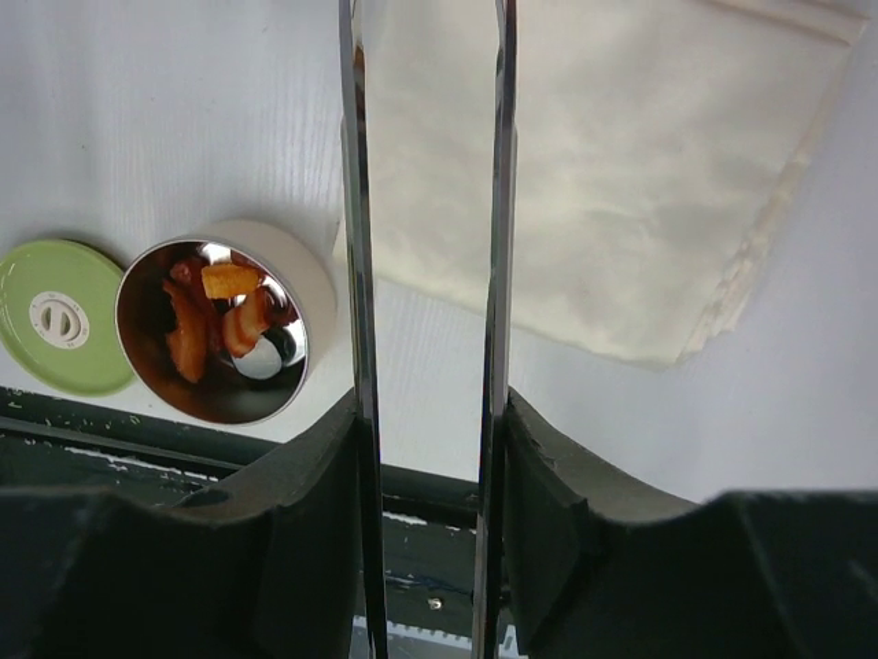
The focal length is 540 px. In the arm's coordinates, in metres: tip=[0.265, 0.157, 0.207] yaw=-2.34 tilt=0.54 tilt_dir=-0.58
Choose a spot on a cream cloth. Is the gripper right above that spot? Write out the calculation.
Cream cloth: at (672, 116)
Spot straight below the gripper: (469, 253)
Error right in the picture ≈ 0.104 m
Error up in the picture ≈ 0.077 m
Picture right, in the arm's axes = (cos(yaw), sin(yaw)) = (cos(-2.34), sin(-2.34)) = (-0.696, -0.718)
Picture up, in the arm's axes = (-sin(yaw), cos(yaw)) = (0.718, -0.696)
Move = error right * picture right + error up * picture up = 0.104 * (-0.696, -0.718) + 0.077 * (0.718, -0.696) = (-0.017, -0.128) m
Goal = tip + move = (0.265, 0.157) + (-0.017, -0.128) = (0.248, 0.029) m
Distance to move = sqrt((-0.017)^2 + (-0.128)^2) = 0.129 m
Lined up (within 0.02 m)? 0.129 >= 0.02, so no
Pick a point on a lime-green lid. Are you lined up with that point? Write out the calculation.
Lime-green lid: at (59, 287)
Spot straight below the gripper: (469, 253)
Error right in the picture ≈ -0.277 m
Error up in the picture ≈ -0.029 m
Picture right, in the arm's axes = (cos(yaw), sin(yaw)) = (cos(-2.34), sin(-2.34)) = (-0.696, -0.718)
Picture up, in the arm's axes = (-sin(yaw), cos(yaw)) = (0.718, -0.696)
Move = error right * picture right + error up * picture up = -0.277 * (-0.696, -0.718) + (-0.029) * (0.718, -0.696) = (0.172, 0.219) m
Goal = tip + move = (0.265, 0.157) + (0.172, 0.219) = (0.437, 0.376) m
Distance to move = sqrt(0.172^2 + 0.219^2) = 0.278 m
Lined up (within 0.02 m)? 0.278 >= 0.02, so no
